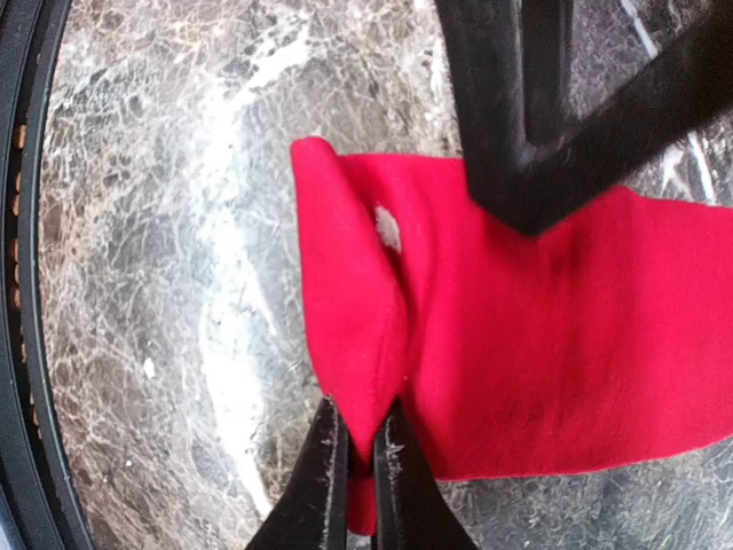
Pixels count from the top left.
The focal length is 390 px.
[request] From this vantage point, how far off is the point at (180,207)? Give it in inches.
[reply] 3.8
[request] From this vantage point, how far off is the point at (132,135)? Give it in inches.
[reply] 3.8
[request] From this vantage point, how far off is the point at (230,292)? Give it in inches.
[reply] 3.8
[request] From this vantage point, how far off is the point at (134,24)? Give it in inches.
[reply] 3.8
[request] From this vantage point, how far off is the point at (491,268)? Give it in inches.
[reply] 3.5
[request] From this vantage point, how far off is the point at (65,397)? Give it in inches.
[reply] 3.8
